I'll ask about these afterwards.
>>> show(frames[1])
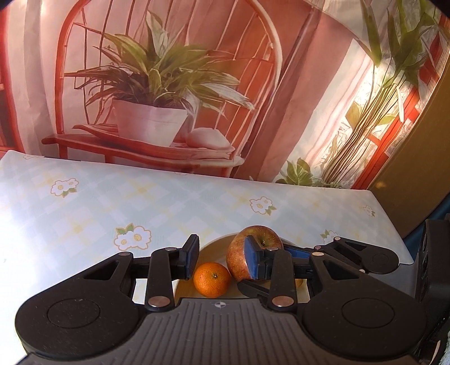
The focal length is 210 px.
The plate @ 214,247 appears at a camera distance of 227 millimetres.
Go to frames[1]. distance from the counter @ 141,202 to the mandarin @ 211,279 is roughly 145 millimetres
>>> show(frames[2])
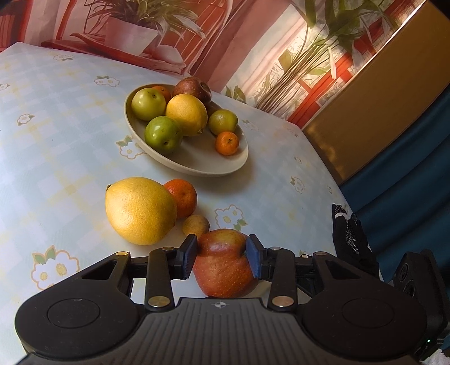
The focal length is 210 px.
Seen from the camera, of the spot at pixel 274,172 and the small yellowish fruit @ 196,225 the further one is the spot at pixel 274,172.
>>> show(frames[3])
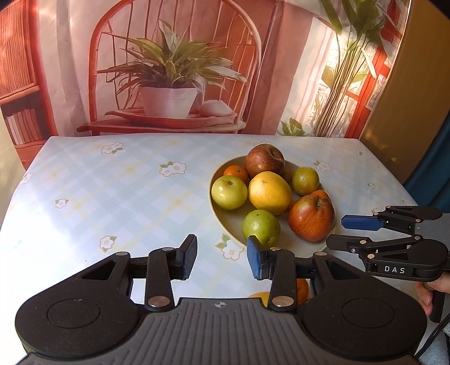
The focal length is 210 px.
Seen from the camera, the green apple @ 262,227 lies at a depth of 231 millimetres.
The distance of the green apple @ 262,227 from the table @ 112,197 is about 214 millimetres.
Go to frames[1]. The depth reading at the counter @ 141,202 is 270 millimetres.
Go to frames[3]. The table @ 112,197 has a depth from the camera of 282 millimetres.
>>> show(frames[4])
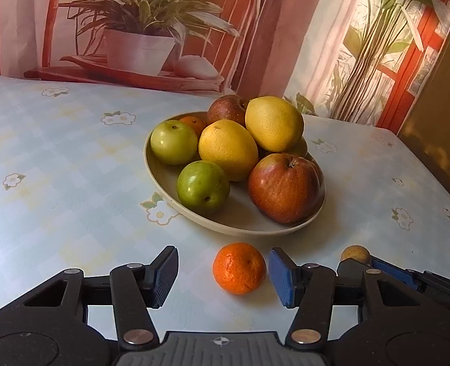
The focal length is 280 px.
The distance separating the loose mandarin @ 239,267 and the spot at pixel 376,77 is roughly 622 millimetres.
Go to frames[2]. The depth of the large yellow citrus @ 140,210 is 145 millimetres.
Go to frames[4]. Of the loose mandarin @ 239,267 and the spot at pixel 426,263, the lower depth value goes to the loose mandarin @ 239,267.
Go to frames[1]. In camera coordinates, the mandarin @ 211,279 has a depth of 190 millimetres.
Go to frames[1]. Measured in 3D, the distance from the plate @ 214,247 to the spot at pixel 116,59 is 321 millimetres.
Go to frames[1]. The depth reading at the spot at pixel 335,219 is 358 millimetres.
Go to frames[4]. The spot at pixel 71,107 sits 346 millimetres from the camera.
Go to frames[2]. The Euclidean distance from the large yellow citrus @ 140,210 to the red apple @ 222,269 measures 74 millimetres.
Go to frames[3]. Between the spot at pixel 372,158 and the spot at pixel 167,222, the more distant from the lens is the spot at pixel 372,158.
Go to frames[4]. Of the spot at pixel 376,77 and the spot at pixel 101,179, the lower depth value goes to the spot at pixel 101,179.
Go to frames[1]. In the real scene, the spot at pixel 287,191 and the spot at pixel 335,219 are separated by 113 millimetres, point to point.
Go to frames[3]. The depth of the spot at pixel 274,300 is 61 millimetres.
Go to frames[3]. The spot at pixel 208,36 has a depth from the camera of 365 millimetres.
